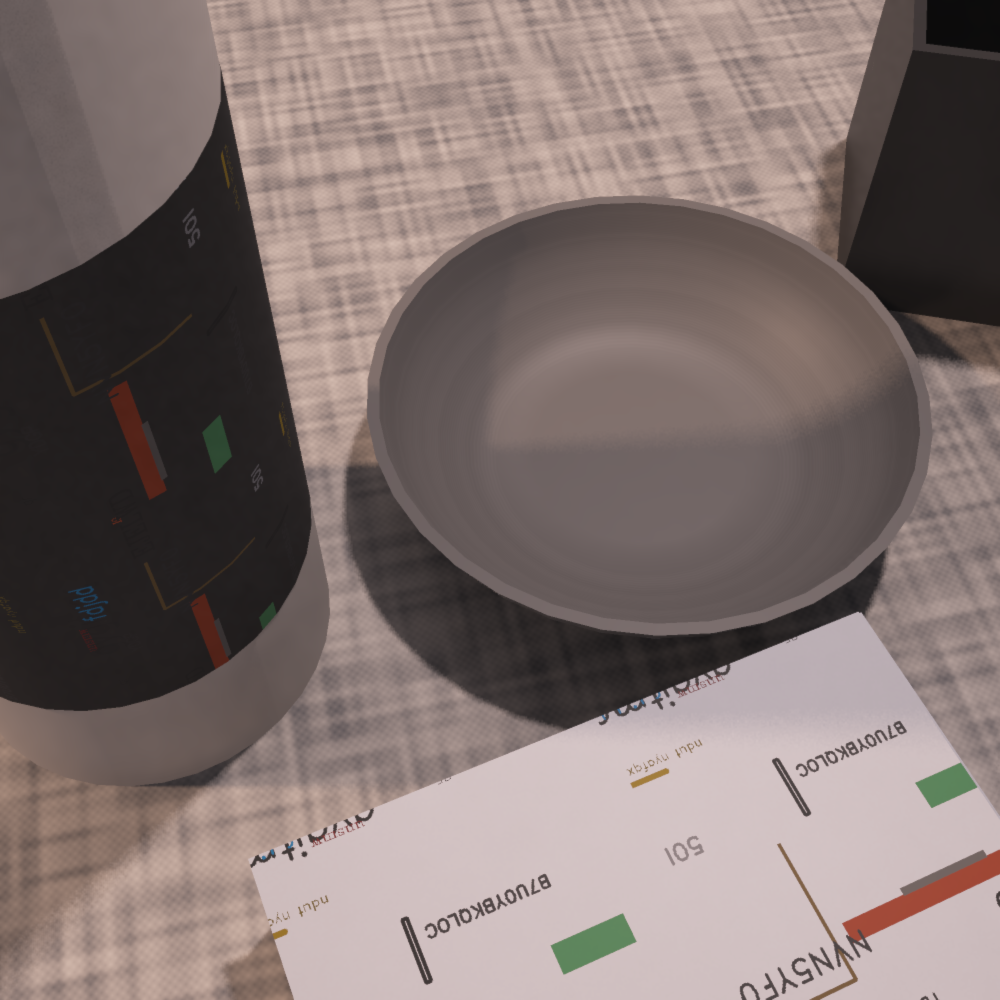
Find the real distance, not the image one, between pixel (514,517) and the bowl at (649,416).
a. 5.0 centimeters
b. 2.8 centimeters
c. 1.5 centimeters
a
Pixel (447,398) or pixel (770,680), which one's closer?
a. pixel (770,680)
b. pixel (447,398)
a
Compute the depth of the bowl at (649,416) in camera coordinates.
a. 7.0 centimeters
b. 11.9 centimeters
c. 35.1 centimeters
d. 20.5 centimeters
c
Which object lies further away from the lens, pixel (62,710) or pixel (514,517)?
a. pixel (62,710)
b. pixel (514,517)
b
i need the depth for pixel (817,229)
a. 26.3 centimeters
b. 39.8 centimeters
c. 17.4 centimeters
b
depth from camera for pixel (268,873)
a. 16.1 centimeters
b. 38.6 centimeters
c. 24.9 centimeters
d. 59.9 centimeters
c
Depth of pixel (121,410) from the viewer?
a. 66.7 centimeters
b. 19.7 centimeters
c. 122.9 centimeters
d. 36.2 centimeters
b
